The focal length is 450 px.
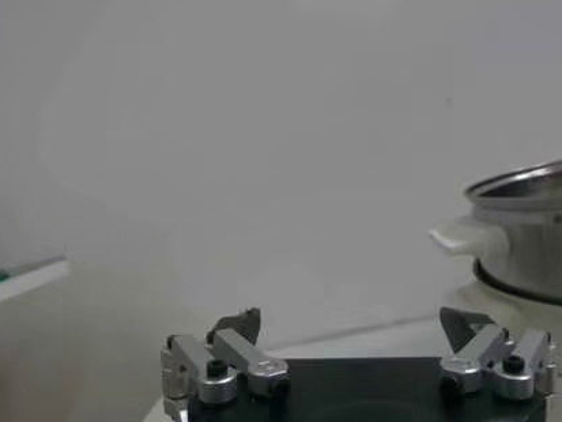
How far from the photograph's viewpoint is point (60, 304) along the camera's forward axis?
73.9cm

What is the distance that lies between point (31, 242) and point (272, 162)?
0.395 m

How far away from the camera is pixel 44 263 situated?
619 mm

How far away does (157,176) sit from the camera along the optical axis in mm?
695

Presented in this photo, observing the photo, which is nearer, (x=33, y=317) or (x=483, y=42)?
(x=483, y=42)

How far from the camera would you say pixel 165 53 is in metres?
0.670

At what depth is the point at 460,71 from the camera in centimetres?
62.8

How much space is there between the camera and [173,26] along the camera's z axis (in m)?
0.664

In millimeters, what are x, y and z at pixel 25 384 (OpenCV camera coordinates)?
(-410, 280, 764)

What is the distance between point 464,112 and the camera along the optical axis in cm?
63.4

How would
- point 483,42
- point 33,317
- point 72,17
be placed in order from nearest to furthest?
point 483,42
point 72,17
point 33,317

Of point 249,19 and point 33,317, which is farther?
point 33,317

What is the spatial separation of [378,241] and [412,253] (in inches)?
2.20

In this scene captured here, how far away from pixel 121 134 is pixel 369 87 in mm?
374

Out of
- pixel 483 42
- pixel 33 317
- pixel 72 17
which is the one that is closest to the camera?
pixel 483 42

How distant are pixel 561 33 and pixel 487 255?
48.9 cm

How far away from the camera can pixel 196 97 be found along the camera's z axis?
674 mm

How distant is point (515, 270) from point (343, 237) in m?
0.385

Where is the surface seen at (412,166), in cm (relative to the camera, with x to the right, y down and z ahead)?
(19.8, -6.6, 65.2)

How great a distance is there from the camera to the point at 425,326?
2.145 ft

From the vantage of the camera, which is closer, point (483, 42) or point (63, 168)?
point (483, 42)

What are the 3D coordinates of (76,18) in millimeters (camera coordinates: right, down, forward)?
(-293, -278, 677)

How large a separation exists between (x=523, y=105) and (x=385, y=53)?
21.7 centimetres
